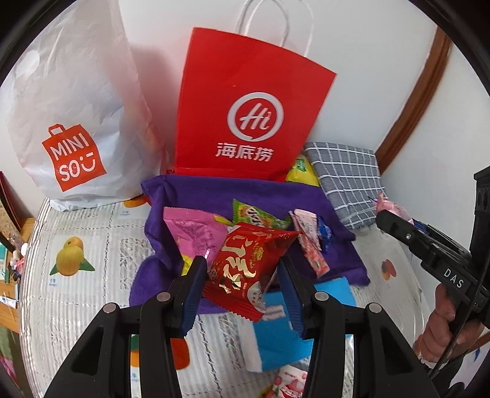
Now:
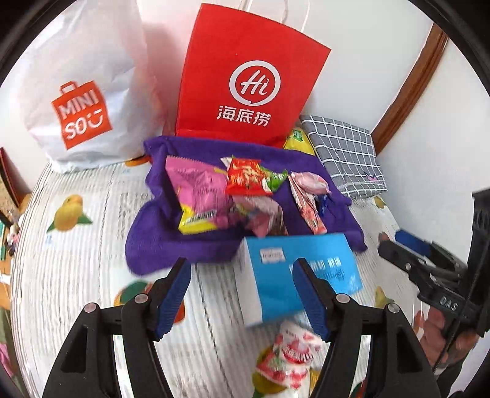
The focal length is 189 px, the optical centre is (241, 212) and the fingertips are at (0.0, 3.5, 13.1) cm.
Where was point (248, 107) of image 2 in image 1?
[249, 142]
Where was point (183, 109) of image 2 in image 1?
[180, 147]
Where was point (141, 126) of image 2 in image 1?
[137, 167]
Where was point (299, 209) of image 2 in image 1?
[302, 249]
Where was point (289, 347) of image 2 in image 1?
[288, 388]
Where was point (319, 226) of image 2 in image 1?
[322, 266]
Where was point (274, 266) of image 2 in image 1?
[274, 321]
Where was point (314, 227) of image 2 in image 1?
[317, 268]
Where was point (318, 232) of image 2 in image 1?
[321, 272]
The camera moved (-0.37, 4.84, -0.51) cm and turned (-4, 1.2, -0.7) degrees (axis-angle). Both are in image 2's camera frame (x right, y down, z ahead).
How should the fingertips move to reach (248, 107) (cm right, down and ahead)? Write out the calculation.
Same point in image 1: (249, 142)
Lens distortion: too large to triangulate
Depth by eye ≈ 28.6 cm
Right of the camera ≈ 1.3 cm
Down from the camera ≈ -18.1 cm
Offset = (right, down, depth) - fingertips = (1.3, -18.1, 28.6) - (0.0, 3.5, 13.1) = (1.3, -21.6, 15.5) cm
If I closed now, would that point be between the fingertips? no
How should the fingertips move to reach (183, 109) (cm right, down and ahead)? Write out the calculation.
Same point in image 1: (180, 147)
Lens distortion: too large to triangulate
Depth by eye ≈ 26.3 cm
Right of the camera ≈ -9.4 cm
Down from the camera ≈ -16.8 cm
Offset = (right, down, depth) - fingertips = (-9.4, -16.8, 26.3) - (0.0, 3.5, 13.1) = (-9.4, -20.3, 13.2) cm
If I closed now, would that point be between the fingertips? no
